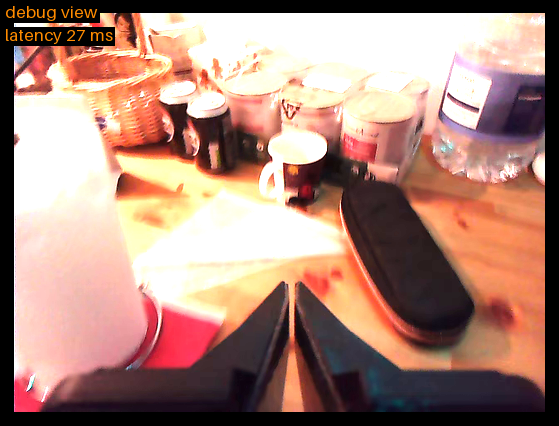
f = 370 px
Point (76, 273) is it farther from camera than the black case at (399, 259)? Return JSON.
{"answer": false}
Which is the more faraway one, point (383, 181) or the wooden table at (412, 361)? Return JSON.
{"answer": "point (383, 181)"}
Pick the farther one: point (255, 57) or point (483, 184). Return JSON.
{"answer": "point (255, 57)"}
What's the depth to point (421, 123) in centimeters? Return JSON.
{"answer_cm": 56.8}
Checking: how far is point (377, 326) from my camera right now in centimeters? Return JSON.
{"answer_cm": 38.8}
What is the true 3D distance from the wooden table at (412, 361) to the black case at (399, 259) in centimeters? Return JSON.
{"answer_cm": 10.0}
